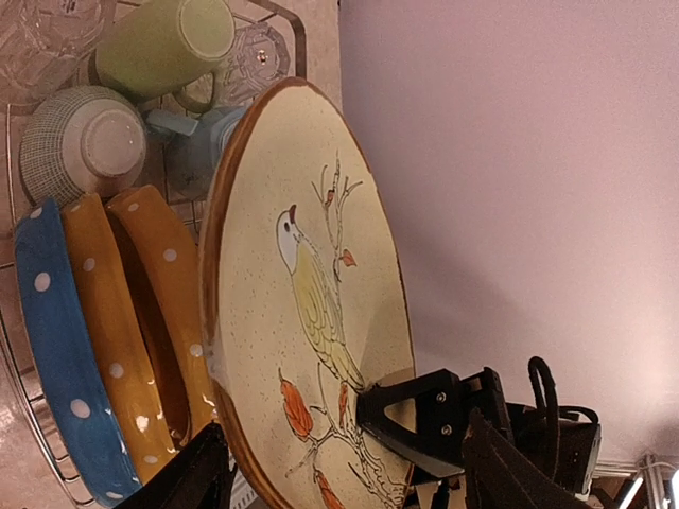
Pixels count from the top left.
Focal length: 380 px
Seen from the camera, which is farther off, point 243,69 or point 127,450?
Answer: point 243,69
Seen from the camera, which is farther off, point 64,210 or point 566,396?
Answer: point 566,396
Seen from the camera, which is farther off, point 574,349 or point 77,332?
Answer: point 574,349
